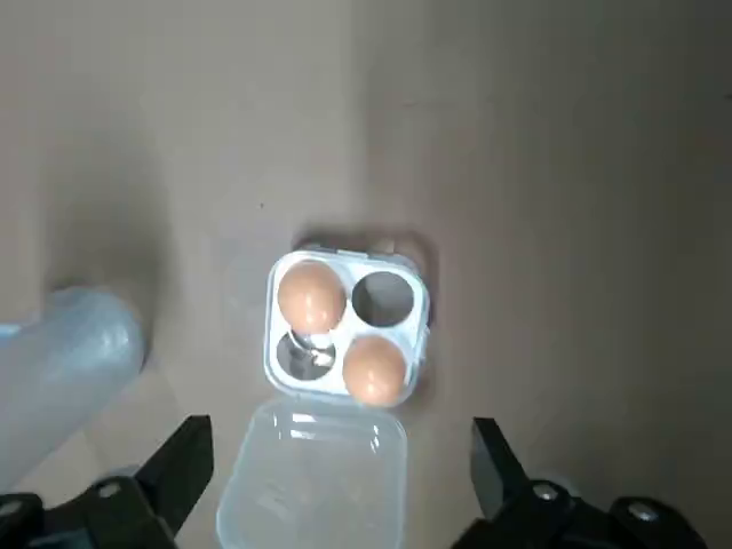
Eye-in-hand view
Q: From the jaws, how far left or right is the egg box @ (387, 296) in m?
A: 0.02 to the right
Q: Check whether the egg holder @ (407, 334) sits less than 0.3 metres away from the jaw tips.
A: yes
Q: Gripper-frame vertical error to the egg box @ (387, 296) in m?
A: 0.02 up
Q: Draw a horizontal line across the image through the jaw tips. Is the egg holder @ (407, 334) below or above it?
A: above
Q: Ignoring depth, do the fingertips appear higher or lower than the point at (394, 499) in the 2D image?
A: higher
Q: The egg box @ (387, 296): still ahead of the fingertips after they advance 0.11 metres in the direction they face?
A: yes
